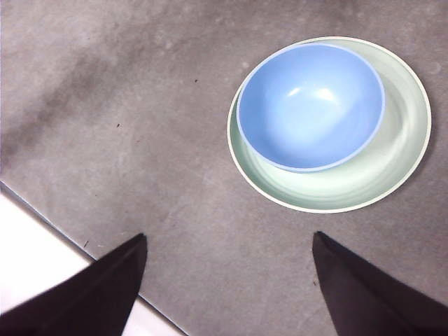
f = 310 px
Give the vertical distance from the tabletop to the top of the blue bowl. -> roughly 5.4 cm
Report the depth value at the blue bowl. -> roughly 36.8 cm
